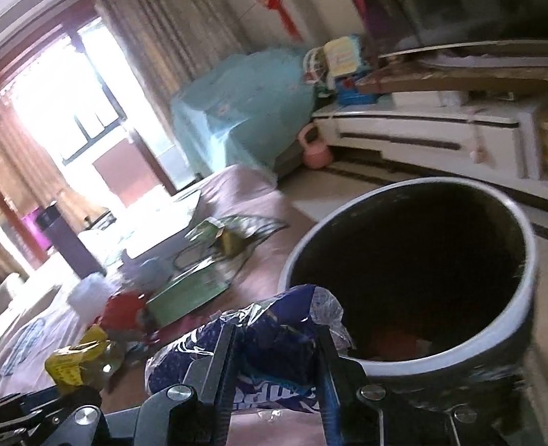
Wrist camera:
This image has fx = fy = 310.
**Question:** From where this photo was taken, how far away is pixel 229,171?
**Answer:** 0.71 metres

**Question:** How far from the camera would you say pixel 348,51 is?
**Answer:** 1.30 metres

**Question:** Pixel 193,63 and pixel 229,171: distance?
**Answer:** 2.06 metres

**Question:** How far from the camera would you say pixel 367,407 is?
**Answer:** 0.07 metres

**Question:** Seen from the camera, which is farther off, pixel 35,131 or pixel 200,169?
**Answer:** Pixel 35,131

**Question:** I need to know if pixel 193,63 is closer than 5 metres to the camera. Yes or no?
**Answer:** Yes

